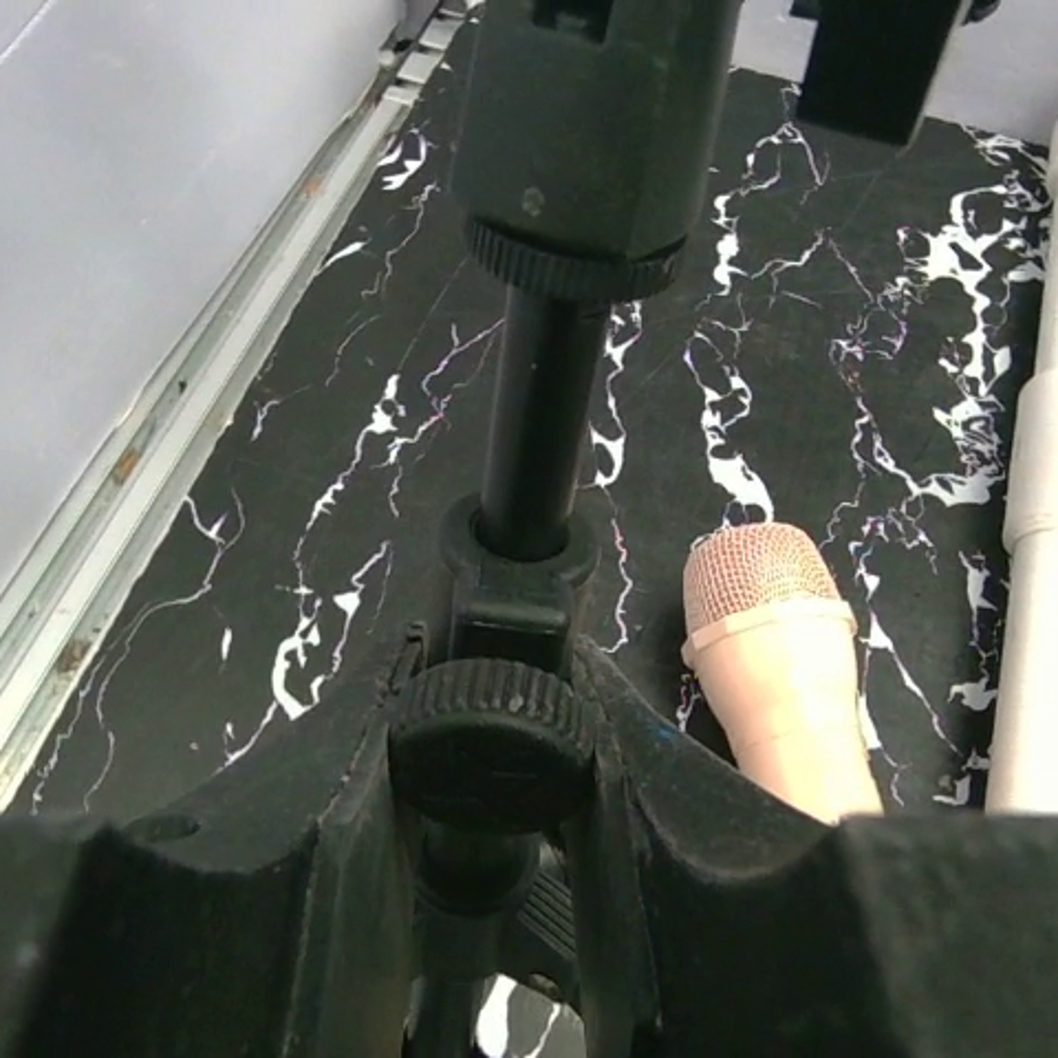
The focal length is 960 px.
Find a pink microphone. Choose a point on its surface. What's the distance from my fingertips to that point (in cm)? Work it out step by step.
Where the fingertips would meet: at (492, 652), depth: about 14.9 cm
Pink microphone: at (768, 651), depth: about 25.9 cm
Ahead = object depth - fingertip depth = 25.9 - 14.9 = 11.0 cm
Right of the fingertips: about 7.3 cm
Down from the fingertips: about 1.3 cm
Total distance = sqrt(ahead^2 + right^2 + down^2) = sqrt(11.0^2 + 7.3^2 + 1.3^2) = 13.3 cm
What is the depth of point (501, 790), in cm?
10.4
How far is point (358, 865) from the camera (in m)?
0.079
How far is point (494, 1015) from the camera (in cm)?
24.9
